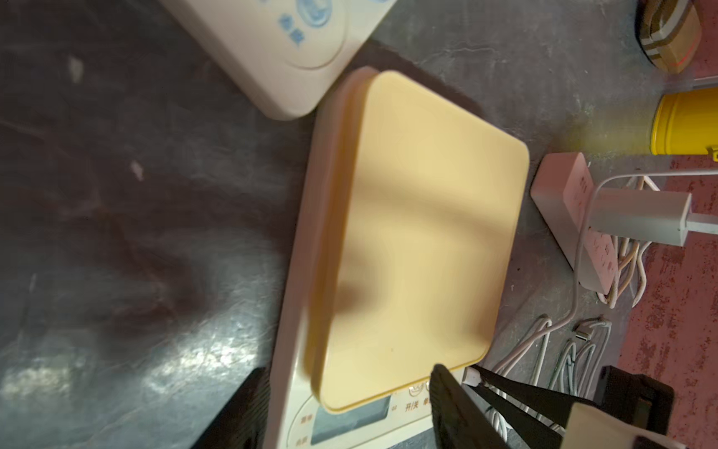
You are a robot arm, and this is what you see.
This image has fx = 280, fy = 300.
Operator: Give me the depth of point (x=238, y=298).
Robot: 0.115 m
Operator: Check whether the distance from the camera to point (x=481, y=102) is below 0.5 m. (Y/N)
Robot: Y
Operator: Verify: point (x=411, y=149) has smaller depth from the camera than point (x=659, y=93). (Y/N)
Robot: Y
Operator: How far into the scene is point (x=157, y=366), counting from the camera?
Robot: 0.102 m
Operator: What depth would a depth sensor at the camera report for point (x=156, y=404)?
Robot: 0.104 m
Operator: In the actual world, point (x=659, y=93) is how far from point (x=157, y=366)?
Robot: 0.696 m
